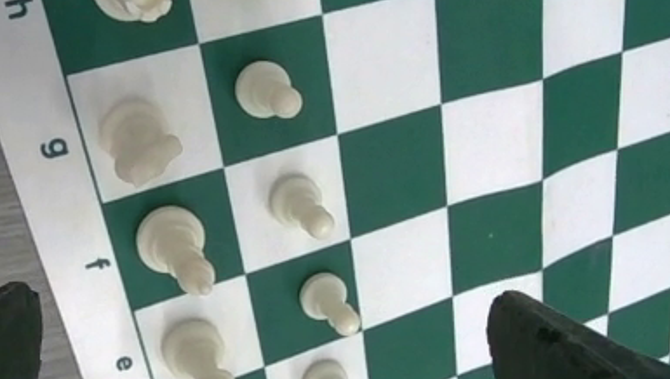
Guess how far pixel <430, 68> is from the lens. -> About 23.8 cm
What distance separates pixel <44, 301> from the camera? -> About 21.0 cm
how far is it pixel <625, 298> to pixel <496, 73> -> About 12.8 cm
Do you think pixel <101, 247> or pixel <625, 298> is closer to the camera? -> Pixel <101, 247>
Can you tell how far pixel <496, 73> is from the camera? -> About 25.0 cm
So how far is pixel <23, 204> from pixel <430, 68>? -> About 12.8 cm
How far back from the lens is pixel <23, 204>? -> About 19.7 cm
